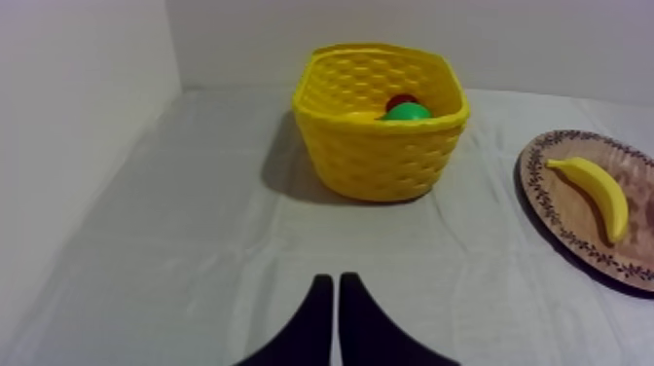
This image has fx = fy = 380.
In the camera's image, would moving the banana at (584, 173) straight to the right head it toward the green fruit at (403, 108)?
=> No
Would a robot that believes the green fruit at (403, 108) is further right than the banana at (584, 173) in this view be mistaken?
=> Yes
